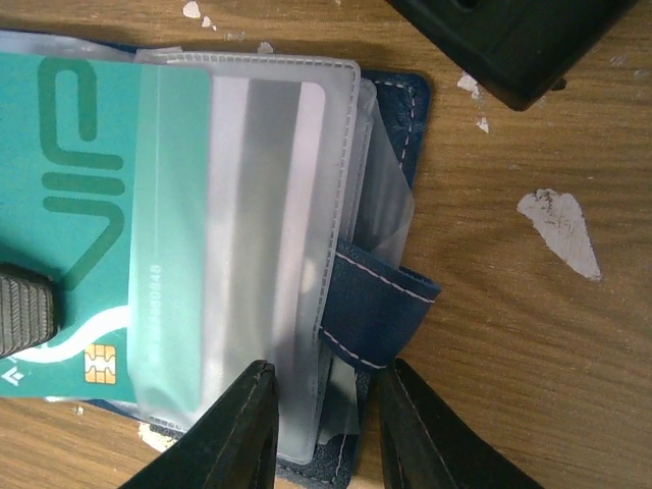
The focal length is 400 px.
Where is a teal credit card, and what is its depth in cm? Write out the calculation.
Position in the image: (73, 114)
Endpoints: (92, 397), (105, 62)
Size in pixels = sqrt((105 - 92)**2 + (397 - 62)**2) = 335 px
Real size ~ 8.4 cm
Depth = focal length * real size / size in pixels = 400 * 8.4 / 335 = 10.0 cm
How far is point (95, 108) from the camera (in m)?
0.092
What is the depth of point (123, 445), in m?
0.120
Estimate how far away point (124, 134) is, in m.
0.092
